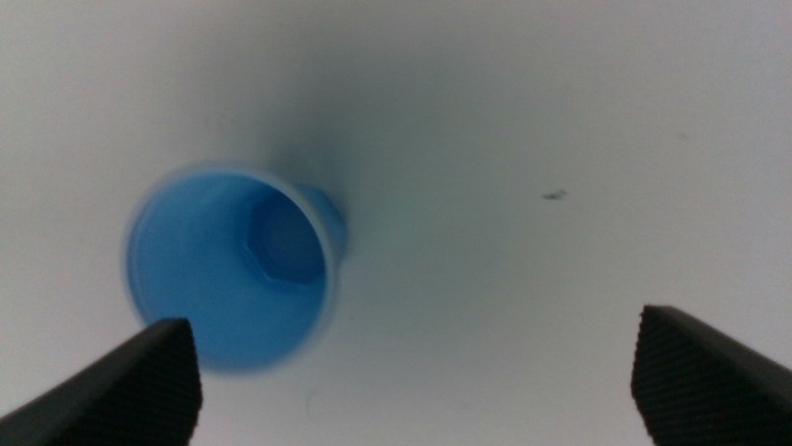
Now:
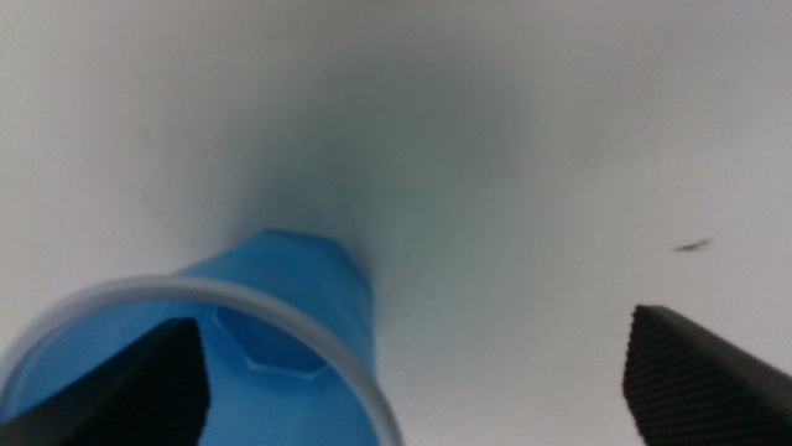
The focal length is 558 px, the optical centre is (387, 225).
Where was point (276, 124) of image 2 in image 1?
[297, 125]
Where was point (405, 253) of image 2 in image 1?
[375, 205]
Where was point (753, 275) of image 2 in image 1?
[599, 220]
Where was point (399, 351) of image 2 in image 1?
[371, 271]
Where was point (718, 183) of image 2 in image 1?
[571, 160]
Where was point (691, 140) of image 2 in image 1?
[552, 133]
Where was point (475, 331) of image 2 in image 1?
[420, 257]
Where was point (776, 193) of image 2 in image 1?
[610, 167]
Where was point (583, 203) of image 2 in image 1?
[486, 173]
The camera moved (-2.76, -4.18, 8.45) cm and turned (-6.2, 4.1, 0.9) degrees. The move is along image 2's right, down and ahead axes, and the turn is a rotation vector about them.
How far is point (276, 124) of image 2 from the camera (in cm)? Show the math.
In image 1: (297, 125)
Lens distortion: small
With the camera's turn undone = (297, 125) rotated by (6.2, -4.1, -0.9) degrees = (250, 61)
Parallax in y = 61 - 124 = -63 px
Pixels from centre = 61 - 225 = -164 px
Depth = (focal length * move down - pixels from centre * move ahead) / parallax = (558 * (-4.18) - (-164) * 8.45) / (-63) = (-2332.44 - (-1385.8)) / (-63) = -946.64 / (-63) = 15.0 cm
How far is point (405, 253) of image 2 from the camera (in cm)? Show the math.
In image 1: (375, 205)
Lens distortion: small
With the camera's turn undone = (375, 205) rotated by (6.2, -4.1, -0.9) degrees = (334, 144)
Parallax in y = 144 - 253 = -109 px
Pixels from centre = 144 - 225 = -81 px
Depth = (focal length * move down - pixels from centre * move ahead) / parallax = (558 * (-4.18) - (-81) * 8.45) / (-109) = (-2332.44 - (-684.45)) / (-109) = -1647.99 / (-109) = 15.1 cm
